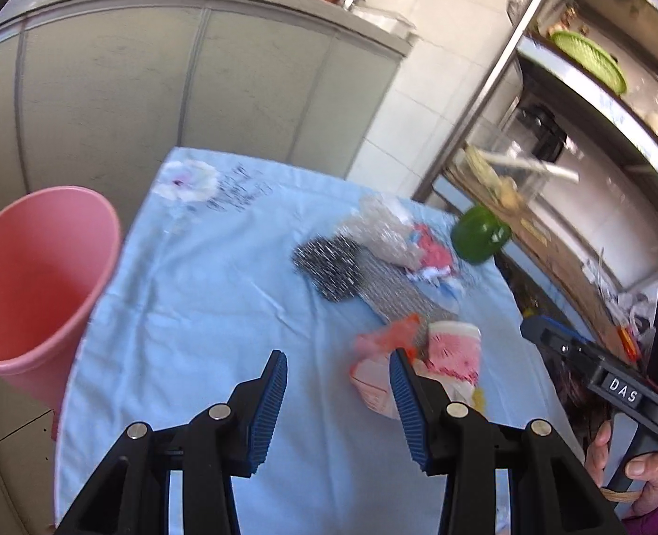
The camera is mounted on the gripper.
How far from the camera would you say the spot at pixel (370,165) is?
The spot at pixel (370,165) sits about 116.3 centimetres away.
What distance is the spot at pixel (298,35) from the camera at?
The camera is 57.0 centimetres from the spot at pixel (298,35).
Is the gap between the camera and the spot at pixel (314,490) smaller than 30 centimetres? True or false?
true
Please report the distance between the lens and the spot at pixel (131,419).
It's about 13.1 centimetres away.
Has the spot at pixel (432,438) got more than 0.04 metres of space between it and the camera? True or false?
true
